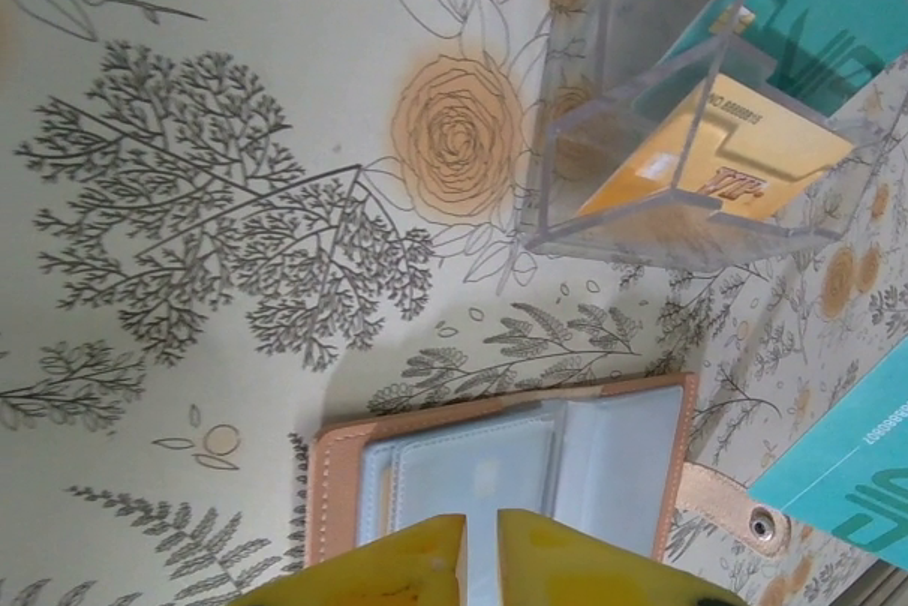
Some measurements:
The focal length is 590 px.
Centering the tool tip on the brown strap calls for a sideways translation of 4 inches right.
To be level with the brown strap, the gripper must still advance 5 inches.
